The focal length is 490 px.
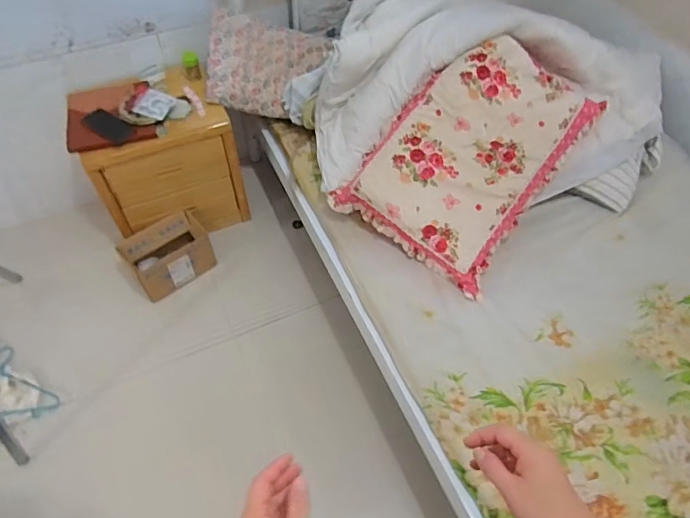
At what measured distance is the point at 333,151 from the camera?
144.4 cm

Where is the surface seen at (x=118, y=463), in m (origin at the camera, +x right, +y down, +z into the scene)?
(-0.686, 0.618, 1.461)

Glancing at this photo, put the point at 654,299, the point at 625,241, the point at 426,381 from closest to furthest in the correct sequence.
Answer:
the point at 426,381 < the point at 654,299 < the point at 625,241

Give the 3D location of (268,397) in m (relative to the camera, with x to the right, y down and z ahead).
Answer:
(-0.257, 0.462, 1.617)

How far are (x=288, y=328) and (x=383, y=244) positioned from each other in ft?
1.78

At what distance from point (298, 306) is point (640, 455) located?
1116 mm

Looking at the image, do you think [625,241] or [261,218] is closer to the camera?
[625,241]

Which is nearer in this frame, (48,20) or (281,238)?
(48,20)

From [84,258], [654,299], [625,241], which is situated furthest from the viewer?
[84,258]

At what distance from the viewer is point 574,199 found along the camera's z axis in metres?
1.55

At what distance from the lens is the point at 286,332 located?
171.7cm

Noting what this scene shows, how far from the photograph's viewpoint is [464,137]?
132.1 centimetres

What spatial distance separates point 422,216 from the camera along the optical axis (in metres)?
1.29

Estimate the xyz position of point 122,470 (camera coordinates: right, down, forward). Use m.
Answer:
(-0.670, 0.637, 1.452)

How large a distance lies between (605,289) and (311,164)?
0.95m

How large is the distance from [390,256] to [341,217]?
0.20m

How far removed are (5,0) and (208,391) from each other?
4.422ft

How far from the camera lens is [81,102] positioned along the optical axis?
1.57 metres

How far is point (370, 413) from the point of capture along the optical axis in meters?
1.60

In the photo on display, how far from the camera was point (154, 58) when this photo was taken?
1.67m

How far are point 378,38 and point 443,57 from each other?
191 millimetres

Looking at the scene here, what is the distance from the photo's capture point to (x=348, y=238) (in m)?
1.42

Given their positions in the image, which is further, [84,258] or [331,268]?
[84,258]
